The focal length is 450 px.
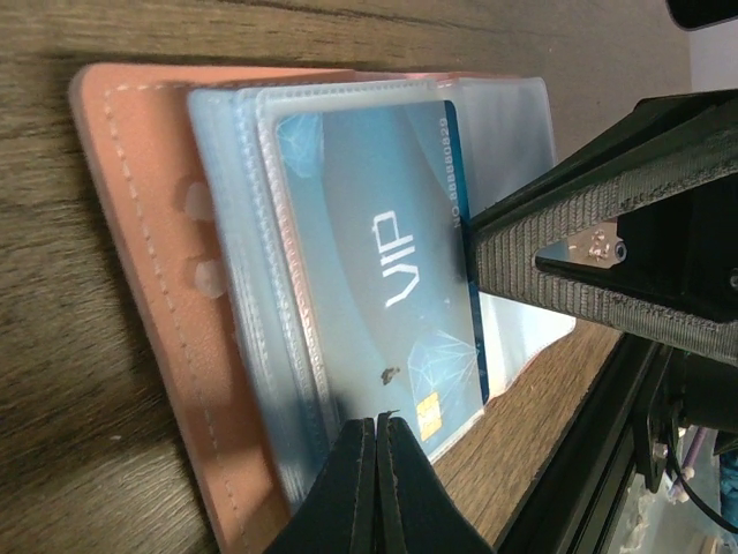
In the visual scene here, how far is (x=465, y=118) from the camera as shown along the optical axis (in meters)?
0.122

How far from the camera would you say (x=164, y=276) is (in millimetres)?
72

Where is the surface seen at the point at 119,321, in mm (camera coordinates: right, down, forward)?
(-41, 6, 72)

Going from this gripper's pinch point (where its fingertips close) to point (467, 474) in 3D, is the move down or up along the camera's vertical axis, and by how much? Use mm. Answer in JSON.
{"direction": "down", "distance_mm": 30}

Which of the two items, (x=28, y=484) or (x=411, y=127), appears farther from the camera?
(x=411, y=127)

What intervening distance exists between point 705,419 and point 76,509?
1.334 feet

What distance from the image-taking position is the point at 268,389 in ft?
0.263

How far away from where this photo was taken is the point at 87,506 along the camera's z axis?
0.224ft

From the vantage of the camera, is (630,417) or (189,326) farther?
(630,417)

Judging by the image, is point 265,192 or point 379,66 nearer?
point 265,192

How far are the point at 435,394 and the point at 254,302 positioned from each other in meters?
0.058

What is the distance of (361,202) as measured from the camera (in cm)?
9.4

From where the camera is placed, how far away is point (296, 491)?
8.6cm

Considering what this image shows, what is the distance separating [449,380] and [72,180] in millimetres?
92

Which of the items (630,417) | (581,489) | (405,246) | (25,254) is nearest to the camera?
(25,254)

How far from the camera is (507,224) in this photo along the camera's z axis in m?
0.110

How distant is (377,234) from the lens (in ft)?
0.320

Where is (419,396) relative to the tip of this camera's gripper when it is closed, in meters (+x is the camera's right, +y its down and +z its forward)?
(0.010, -0.007, 0.015)

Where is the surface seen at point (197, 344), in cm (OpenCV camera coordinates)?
(-2.9, 1.1, 7.5)

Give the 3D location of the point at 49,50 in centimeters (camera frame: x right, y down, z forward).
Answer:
(-4.7, -3.3, 6.5)

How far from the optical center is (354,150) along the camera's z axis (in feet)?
0.302

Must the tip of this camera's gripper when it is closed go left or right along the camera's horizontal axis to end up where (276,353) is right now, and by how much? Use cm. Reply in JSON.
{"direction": "left", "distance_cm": 1.8}

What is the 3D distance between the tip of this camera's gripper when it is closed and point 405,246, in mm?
44

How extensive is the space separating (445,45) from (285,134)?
0.085 meters

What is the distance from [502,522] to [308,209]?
14.7 cm

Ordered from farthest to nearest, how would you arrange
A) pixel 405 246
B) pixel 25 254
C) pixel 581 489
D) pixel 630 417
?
pixel 630 417 > pixel 581 489 > pixel 405 246 > pixel 25 254

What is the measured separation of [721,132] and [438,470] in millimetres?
112
